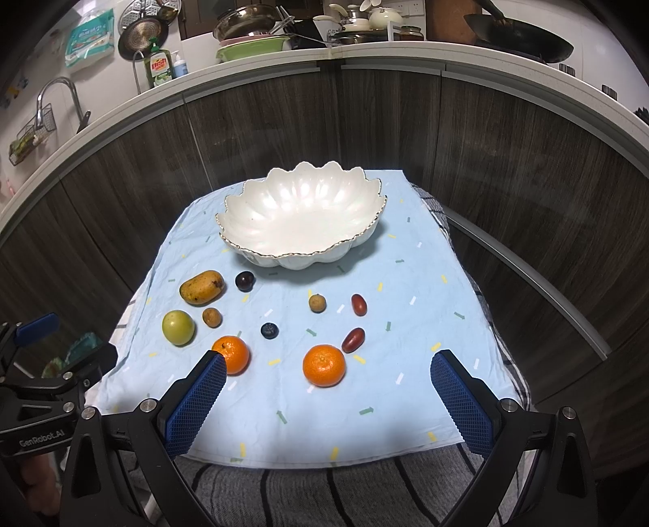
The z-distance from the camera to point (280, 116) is 0.60 m.
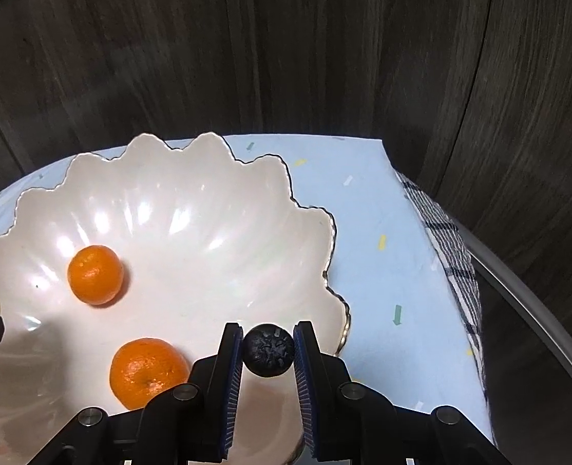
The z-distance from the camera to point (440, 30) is 0.23 m.
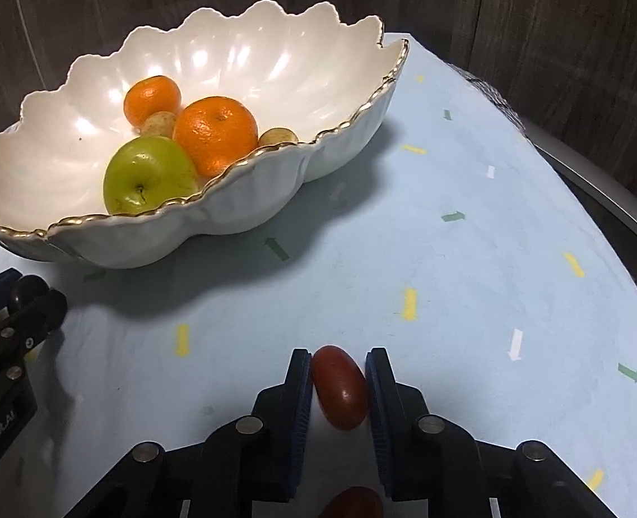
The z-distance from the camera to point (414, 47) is 0.31 m.
